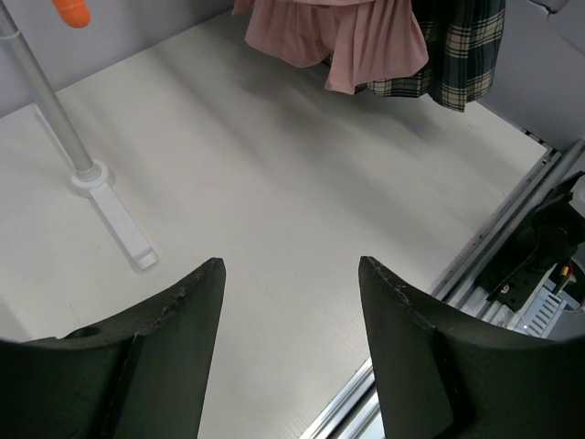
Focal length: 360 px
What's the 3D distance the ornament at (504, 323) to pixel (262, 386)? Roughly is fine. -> Not found.
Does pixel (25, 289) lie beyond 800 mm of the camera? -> No.
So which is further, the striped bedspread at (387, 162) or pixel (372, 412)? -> Not in frame.
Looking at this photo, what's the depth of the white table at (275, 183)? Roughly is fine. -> 583 mm.
